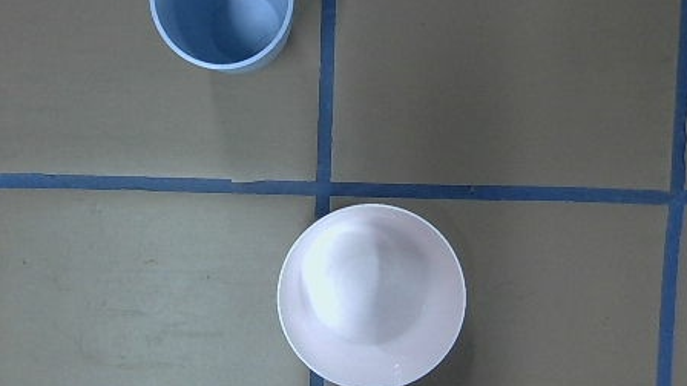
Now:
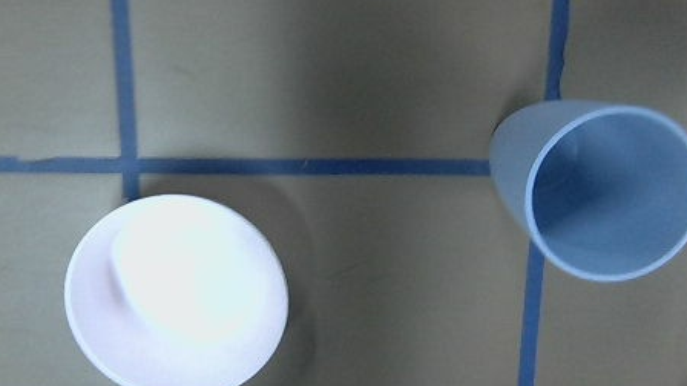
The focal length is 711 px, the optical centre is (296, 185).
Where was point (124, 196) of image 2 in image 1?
[317, 214]
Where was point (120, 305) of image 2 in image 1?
[306, 312]
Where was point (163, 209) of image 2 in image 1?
[354, 224]
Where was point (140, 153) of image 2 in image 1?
[333, 178]
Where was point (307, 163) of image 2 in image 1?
[473, 190]
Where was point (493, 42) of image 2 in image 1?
[629, 93]
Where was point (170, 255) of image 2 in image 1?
[354, 267]
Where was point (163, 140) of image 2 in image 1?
[353, 167]
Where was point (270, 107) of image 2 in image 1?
[444, 143]
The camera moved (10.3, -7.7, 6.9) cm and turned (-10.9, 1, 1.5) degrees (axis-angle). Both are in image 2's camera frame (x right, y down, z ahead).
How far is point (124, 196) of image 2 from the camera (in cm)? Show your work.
In image 1: (317, 214)
Lens distortion: small
Without the rotation = (317, 214) rotated by (10.9, -1, -1.5) degrees = (304, 78)
Shift in x = 304 - 124 = 180 px
Pixels from centre = 304 - 296 = 8 px
Depth = (focal length * move right - pixels from centre * move ahead) / shift = (711 * 10.3 - 8 * 6.9) / 180 = (7323.3 - 55.2) / 180 = 7268.1 / 180 = 40.4 cm
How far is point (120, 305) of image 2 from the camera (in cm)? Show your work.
In image 1: (306, 312)
Lens distortion: small
Without the rotation = (306, 312) rotated by (10.9, -1, -1.5) degrees = (295, 175)
Shift in x = 295 - 120 = 175 px
Pixels from centre = 295 - 296 = -1 px
Depth = (focal length * move right - pixels from centre * move ahead) / shift = (711 * 10.3 - (-1) * 6.9) / 175 = (7323.3 - (-6.9)) / 175 = 7330.2 / 175 = 41.9 cm
